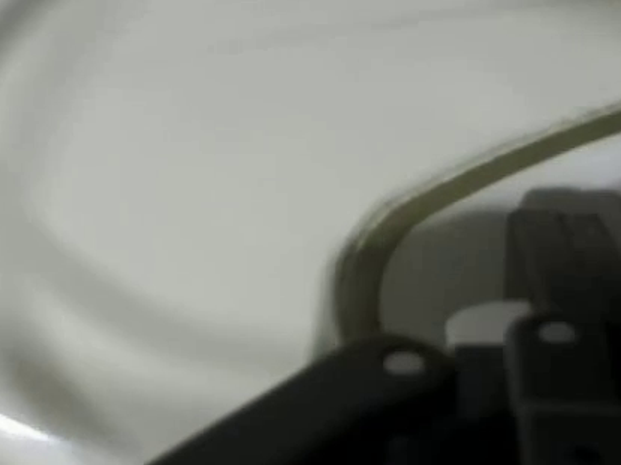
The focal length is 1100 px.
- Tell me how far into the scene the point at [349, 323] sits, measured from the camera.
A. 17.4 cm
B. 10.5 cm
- A
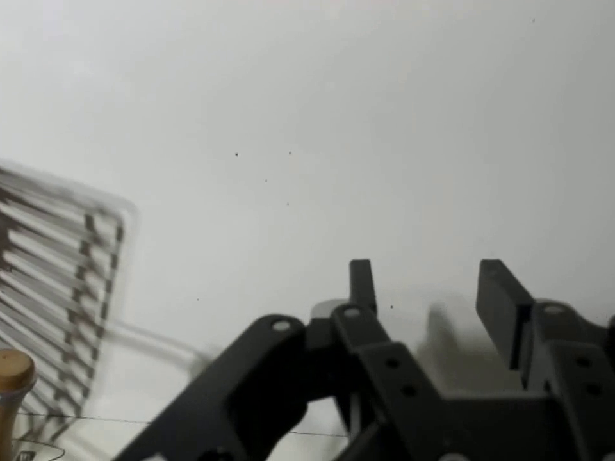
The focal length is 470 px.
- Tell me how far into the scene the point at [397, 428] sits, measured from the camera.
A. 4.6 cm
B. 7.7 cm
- B
